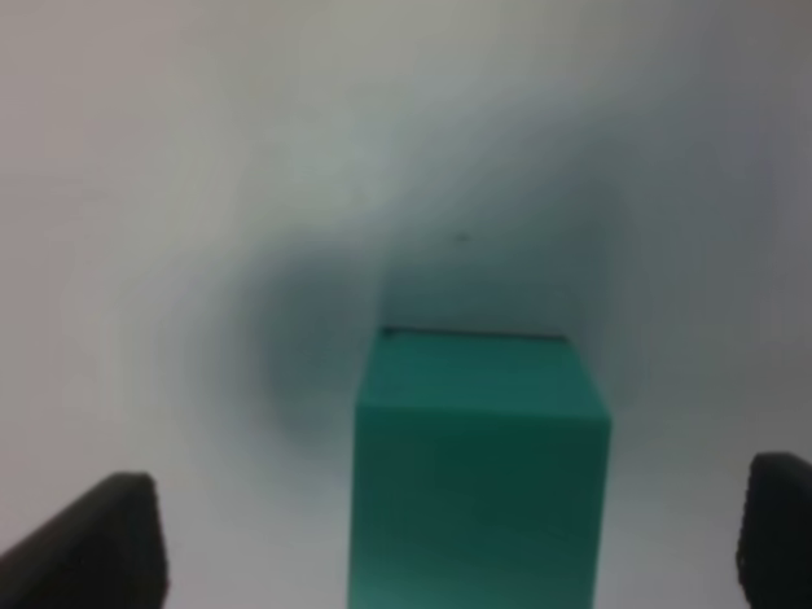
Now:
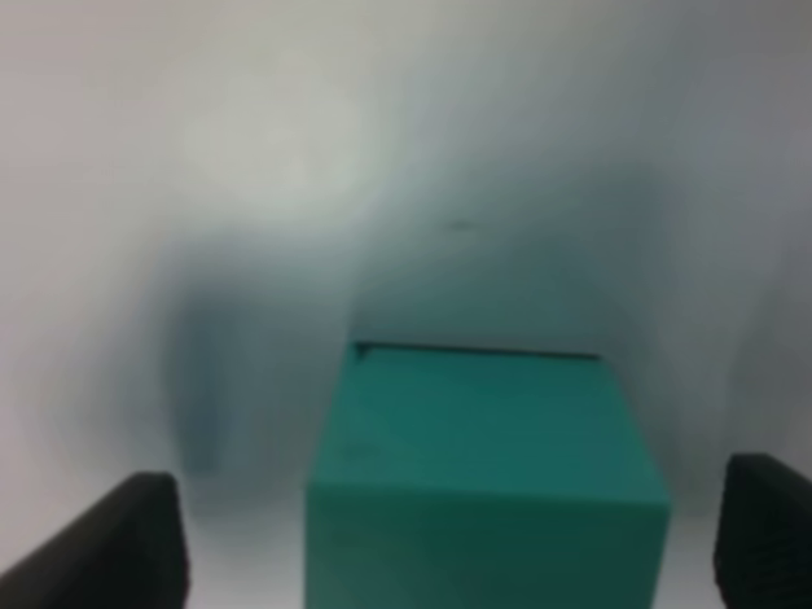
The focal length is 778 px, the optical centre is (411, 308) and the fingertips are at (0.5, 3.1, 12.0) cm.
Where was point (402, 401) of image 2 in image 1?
[416, 364]
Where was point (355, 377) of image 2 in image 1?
[383, 349]
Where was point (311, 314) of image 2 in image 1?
[350, 304]
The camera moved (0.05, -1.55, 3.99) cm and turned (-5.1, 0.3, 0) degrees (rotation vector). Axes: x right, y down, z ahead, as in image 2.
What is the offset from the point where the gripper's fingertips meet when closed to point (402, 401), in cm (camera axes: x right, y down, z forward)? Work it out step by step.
Match in image 1: (416, 364)
Lens distortion: small
With the camera's turn undone = (416, 364) rotated by (5.1, -0.3, 0) degrees = (412, 295)
Shift in y = 295 − 401 = -106 px
Pixels from centre = 295 − 308 = -13 px
Depth = (focal length × move down − pixels from centre × move ahead) ÷ shift = (778 × (-1.55) − (-13) × 3.99) ÷ (-106) = (-1205.9 − (-51.87)) ÷ (-106) = -1154.03 ÷ (-106) = 10.9 cm
Right of the camera = (x − centre x) × depth ÷ focal length = (402 − 411) × 10.9 ÷ 778 = -0.1 cm
Down from the camera = (y − centre y) × depth ÷ focal length = (401 − 308) × 10.9 ÷ 778 = 1.3 cm
From the fingertips = (right, down, depth) − fingertips = (-0.1, 1.3, 10.9) − (0.5, 3.1, 12.0) = (-0.6, -1.8, -1.1) cm
Would the fingertips close on that exact spot? no
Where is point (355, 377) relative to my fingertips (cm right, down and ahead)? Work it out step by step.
Match in image 1: (383, 349)
Lens distortion: small
With the camera's turn undone = (383, 349) rotated by (5.1, -0.3, 0) degrees = (379, 280)
Shift in y = 280 − 377 = -97 px
Pixels from centre = 280 − 308 = -28 px
Depth = (focal length × move down − pixels from centre × move ahead) ÷ shift = (778 × (-1.55) − (-28) × 3.99) ÷ (-97) = (-1205.9 − (-111.72)) ÷ (-97) = -1094.18 ÷ (-97) = 11.3 cm
Right of the camera = (x − centre x) × depth ÷ focal length = (355 − 411) × 11.3 ÷ 778 = -0.8 cm
Down from the camera = (y − centre y) × depth ÷ focal length = (377 − 308) × 11.3 ÷ 778 = 1.0 cm
From the fingertips = (right, down, depth) − fingertips = (-0.8, 1.0, 11.3) − (0.5, 3.1, 12.0) = (-1.3, -2.1, -0.7) cm
Would the fingertips close on that exact spot? no
